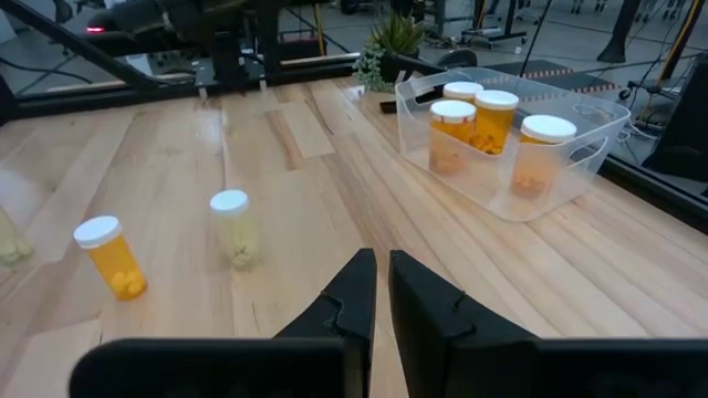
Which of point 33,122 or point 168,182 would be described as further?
point 33,122

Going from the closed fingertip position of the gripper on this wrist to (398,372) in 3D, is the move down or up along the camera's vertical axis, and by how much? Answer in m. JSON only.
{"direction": "down", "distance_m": 0.087}

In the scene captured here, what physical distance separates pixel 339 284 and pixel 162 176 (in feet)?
1.36

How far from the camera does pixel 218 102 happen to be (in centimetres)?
63.5

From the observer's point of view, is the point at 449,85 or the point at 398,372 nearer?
the point at 398,372

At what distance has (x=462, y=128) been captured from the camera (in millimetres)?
373

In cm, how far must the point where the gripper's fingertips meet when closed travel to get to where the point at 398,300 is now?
1.9

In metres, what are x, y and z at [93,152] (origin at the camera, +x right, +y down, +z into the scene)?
(-0.353, -0.067, 0.485)

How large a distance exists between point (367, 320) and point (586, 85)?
159.03 inches

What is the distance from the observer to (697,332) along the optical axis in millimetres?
238

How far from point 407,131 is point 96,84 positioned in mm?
634

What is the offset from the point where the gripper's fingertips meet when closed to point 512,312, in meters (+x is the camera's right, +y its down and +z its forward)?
(0.104, 0.061, 0.143)

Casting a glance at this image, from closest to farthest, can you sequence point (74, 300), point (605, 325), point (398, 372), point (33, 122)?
1. point (398, 372)
2. point (605, 325)
3. point (74, 300)
4. point (33, 122)

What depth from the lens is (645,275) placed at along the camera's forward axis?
27.4 cm

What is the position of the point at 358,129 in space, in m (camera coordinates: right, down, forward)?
(0.011, -0.102, 0.515)

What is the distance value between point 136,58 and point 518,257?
107.1 cm

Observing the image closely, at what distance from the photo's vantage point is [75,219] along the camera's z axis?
14.11 inches

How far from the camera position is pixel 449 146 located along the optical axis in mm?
369

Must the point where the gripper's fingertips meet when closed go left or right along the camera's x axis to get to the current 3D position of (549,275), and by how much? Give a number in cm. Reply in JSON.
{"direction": "right", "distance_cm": 14.5}

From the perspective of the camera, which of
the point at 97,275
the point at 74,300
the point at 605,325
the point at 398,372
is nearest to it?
the point at 398,372

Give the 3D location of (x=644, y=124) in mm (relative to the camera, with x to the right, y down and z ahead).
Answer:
(2044, -534, 2464)

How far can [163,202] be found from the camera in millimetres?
378

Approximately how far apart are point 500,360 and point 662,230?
1.225 ft

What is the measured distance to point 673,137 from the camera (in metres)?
1.98

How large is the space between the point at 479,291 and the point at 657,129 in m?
2.94

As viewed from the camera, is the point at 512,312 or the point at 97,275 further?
the point at 97,275

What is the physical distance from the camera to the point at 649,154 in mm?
2197
